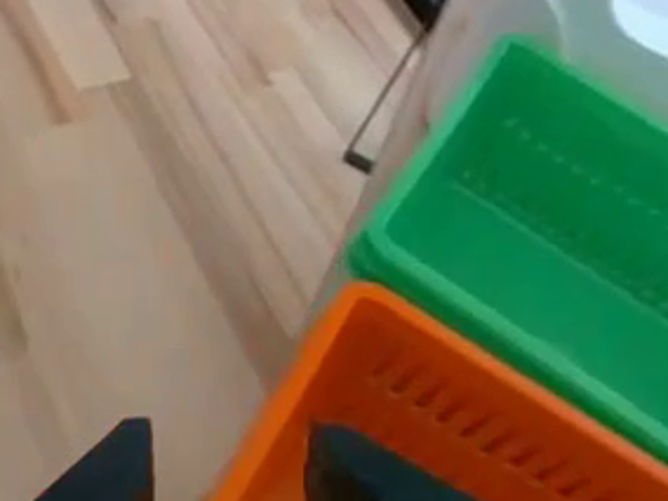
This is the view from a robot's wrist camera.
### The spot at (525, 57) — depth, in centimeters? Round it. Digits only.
27

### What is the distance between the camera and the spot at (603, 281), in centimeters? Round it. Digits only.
31

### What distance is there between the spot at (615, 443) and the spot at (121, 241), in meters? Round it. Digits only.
0.31

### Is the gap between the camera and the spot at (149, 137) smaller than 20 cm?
No.

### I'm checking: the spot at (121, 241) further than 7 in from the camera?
Yes.

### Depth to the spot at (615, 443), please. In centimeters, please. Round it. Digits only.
20

